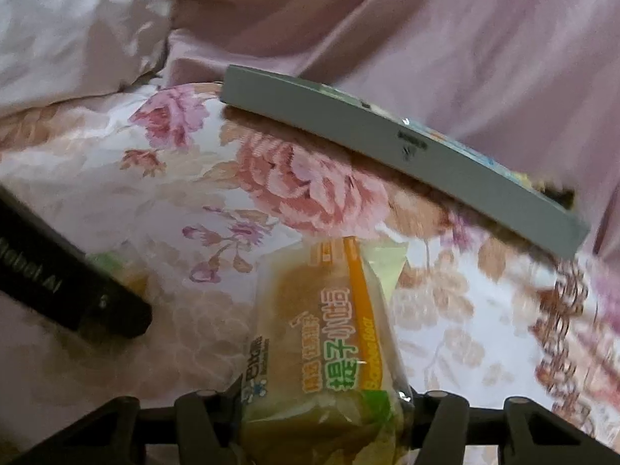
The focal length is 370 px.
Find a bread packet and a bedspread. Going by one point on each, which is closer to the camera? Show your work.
Bread packet: pixel (327, 399), depth ≈ 9.2 cm
Bedspread: pixel (205, 185), depth ≈ 30.1 cm
Depths: 9.2 < 30.1
Answer: bread packet
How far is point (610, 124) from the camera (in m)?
0.461
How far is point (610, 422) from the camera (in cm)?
21.0
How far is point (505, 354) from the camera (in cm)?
25.1
